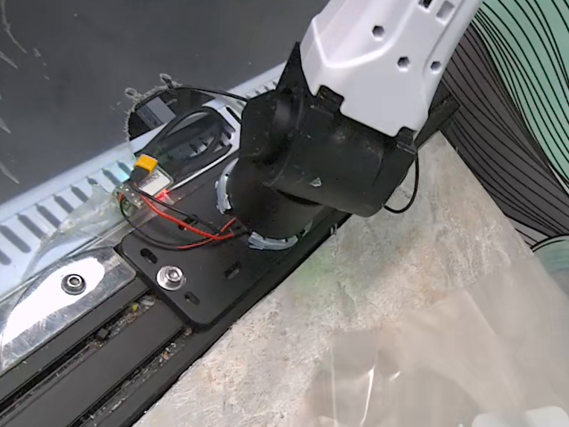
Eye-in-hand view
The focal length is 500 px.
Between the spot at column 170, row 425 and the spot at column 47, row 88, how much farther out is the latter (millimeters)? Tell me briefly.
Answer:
Something like 76 mm.
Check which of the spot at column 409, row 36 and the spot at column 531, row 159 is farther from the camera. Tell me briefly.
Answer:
The spot at column 531, row 159 is further.
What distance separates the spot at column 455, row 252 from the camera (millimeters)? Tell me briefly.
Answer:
The depth is 509 mm.
